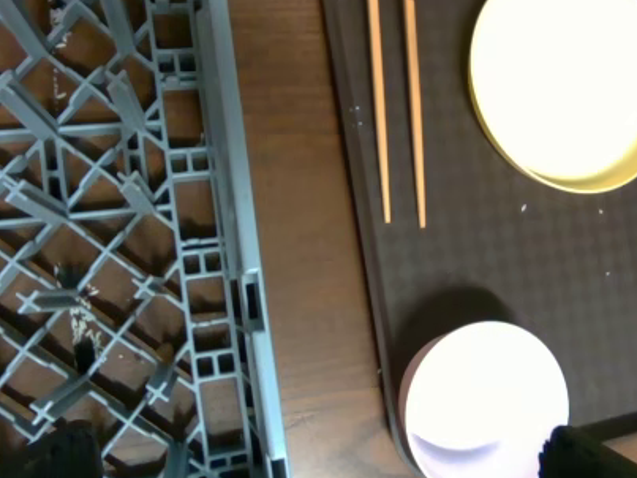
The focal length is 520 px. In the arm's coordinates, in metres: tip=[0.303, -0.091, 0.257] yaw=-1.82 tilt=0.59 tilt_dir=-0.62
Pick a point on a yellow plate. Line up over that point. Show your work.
Yellow plate: at (569, 59)
Going straight down, the gripper lands at: (230, 349)
Offset right in the picture ≈ 0.268 m
Offset up in the picture ≈ 0.233 m
Picture right, in the arm's axes = (cos(yaw), sin(yaw)) = (cos(-1.82), sin(-1.82)) = (-0.247, -0.969)
Picture up, in the arm's axes = (-sin(yaw), cos(yaw)) = (0.969, -0.247)
Move = offset right * picture right + offset up * picture up = 0.268 * (-0.247, -0.969) + 0.233 * (0.969, -0.247) = (0.160, -0.317) m
Target = tip + move = (0.303, -0.091) + (0.160, -0.317) = (0.463, -0.408) m
Length of the move = sqrt(0.160^2 + (-0.317)^2) = 0.355 m
Lined up before moving (within 0.02 m)? 0.355 >= 0.02, so no
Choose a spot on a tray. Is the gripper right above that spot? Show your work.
Tray: at (577, 266)
Going straight down, the gripper lands at: (230, 349)
Offset right in the picture ≈ 0.276 m
Offset up in the picture ≈ 0.064 m
Picture right, in the arm's axes = (cos(yaw), sin(yaw)) = (cos(-1.82), sin(-1.82)) = (-0.247, -0.969)
Picture up, in the arm's axes = (-sin(yaw), cos(yaw)) = (0.969, -0.247)
Move = offset right * picture right + offset up * picture up = 0.276 * (-0.247, -0.969) + 0.064 * (0.969, -0.247) = (-0.006, -0.283) m
Target = tip + move = (0.303, -0.091) + (-0.006, -0.283) = (0.297, -0.374) m
Length of the move = sqrt((-0.006)^2 + (-0.283)^2) = 0.283 m
Lined up (within 0.02 m)? 0.283 >= 0.02, so no
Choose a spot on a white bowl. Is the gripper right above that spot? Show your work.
White bowl: at (482, 388)
Going straight down, the gripper lands at: (230, 349)
Offset right in the picture ≈ 0.186 m
Offset up in the picture ≈ -0.031 m
Picture right, in the arm's axes = (cos(yaw), sin(yaw)) = (cos(-1.82), sin(-1.82)) = (-0.247, -0.969)
Picture up, in the arm's axes = (-sin(yaw), cos(yaw)) = (0.969, -0.247)
Move = offset right * picture right + offset up * picture up = 0.186 * (-0.247, -0.969) + (-0.031) * (0.969, -0.247) = (-0.076, -0.173) m
Target = tip + move = (0.303, -0.091) + (-0.076, -0.173) = (0.227, -0.264) m
Length of the move = sqrt((-0.076)^2 + (-0.173)^2) = 0.189 m
Lined up (within 0.02 m)? 0.189 >= 0.02, so no
